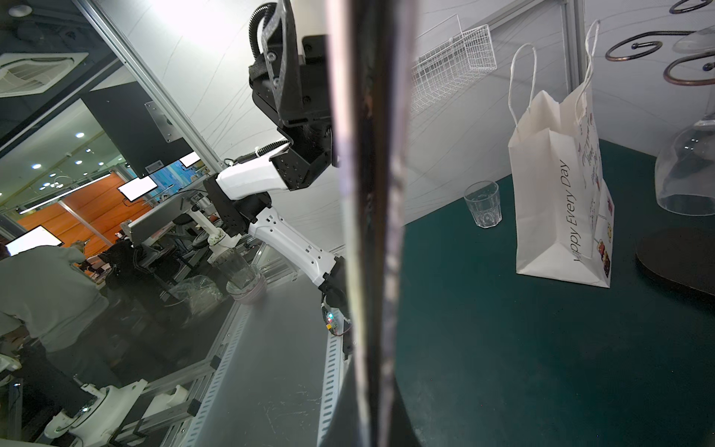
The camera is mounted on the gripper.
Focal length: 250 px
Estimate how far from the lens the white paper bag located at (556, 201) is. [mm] 410
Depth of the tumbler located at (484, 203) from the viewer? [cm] 63.0
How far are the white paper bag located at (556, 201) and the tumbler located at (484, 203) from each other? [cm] 22.1
